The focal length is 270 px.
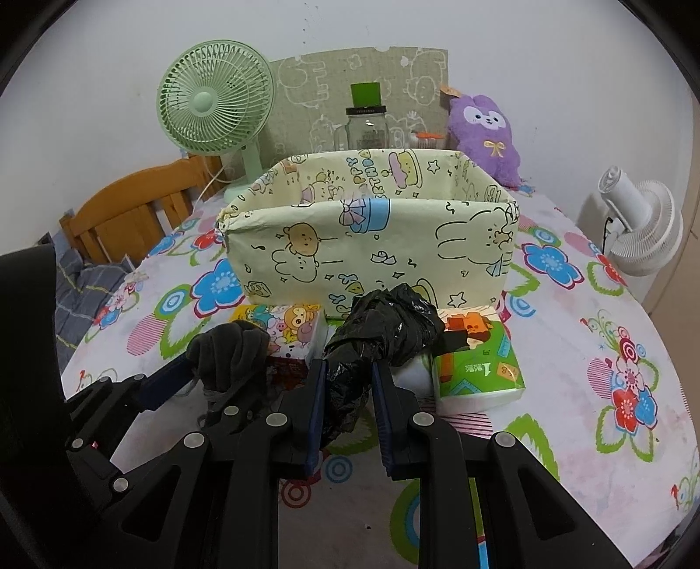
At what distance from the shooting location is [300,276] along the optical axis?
6.91 inches

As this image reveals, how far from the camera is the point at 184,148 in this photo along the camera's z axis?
0.357m

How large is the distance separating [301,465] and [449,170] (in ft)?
0.927

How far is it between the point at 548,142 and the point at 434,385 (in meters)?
0.687

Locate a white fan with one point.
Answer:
(643, 228)

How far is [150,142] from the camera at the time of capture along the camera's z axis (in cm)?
50.5

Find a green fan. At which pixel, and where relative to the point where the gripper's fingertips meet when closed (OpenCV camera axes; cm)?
(214,110), offset (-20.6, -32.6, 16.9)

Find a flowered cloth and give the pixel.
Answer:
(590,315)

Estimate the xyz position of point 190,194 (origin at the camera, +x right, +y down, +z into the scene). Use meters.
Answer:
(-0.439, -0.296, 0.621)

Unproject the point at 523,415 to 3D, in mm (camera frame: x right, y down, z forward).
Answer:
(111, 73, 132)

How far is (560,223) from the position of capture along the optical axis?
0.988 ft

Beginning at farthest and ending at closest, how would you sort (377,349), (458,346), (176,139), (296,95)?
(296,95) > (176,139) > (458,346) > (377,349)

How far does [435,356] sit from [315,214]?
0.106 metres

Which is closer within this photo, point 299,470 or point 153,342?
point 299,470

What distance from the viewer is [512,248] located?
0.145 metres

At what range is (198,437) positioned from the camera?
0.064m

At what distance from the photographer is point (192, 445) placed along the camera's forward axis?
6.0 cm

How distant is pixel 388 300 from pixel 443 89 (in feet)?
1.759

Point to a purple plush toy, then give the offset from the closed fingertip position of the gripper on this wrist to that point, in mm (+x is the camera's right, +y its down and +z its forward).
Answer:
(485,136), offset (250, -334, 249)

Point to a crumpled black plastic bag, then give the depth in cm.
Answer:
(385, 326), 12.6 cm

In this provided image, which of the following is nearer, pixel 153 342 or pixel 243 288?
pixel 243 288

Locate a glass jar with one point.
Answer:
(365, 127)

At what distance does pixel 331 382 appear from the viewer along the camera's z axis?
113mm
